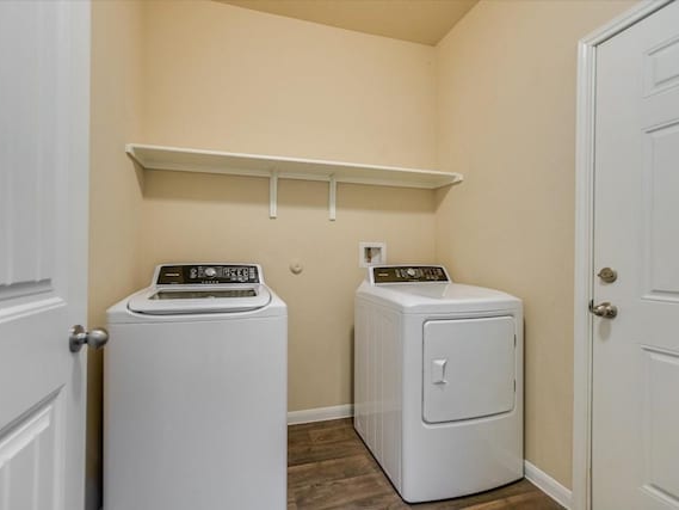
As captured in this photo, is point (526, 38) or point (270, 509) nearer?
point (270, 509)

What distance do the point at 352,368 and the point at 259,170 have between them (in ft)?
5.01

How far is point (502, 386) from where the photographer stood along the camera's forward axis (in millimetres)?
1621

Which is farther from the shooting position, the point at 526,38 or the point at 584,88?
the point at 526,38

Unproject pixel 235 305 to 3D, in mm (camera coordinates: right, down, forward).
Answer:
(-418, 201, 1272)

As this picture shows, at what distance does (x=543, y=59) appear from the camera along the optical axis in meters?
1.66

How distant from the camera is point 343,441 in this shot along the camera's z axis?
6.54ft

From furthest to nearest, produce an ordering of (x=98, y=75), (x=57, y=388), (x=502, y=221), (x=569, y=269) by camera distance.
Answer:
(x=502, y=221)
(x=569, y=269)
(x=98, y=75)
(x=57, y=388)

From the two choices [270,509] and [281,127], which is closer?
[270,509]

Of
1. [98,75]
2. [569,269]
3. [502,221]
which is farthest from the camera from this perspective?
[502,221]

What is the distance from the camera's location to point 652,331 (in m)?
1.23

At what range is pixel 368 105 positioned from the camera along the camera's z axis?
2.40 m

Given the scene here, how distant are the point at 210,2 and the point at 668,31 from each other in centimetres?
232

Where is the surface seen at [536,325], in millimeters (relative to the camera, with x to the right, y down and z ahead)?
(990, 356, 1677)

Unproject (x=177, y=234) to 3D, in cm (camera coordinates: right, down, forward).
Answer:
(-103, -13, 199)

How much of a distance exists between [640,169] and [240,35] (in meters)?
2.28

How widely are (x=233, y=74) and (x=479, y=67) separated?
5.22 ft

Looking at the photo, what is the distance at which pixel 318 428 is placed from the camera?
2140 mm

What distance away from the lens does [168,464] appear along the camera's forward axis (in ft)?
3.88

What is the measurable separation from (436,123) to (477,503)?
242 centimetres

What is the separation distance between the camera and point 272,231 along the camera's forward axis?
217cm

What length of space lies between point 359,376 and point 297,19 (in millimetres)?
2443

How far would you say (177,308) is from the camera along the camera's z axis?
1.20 m
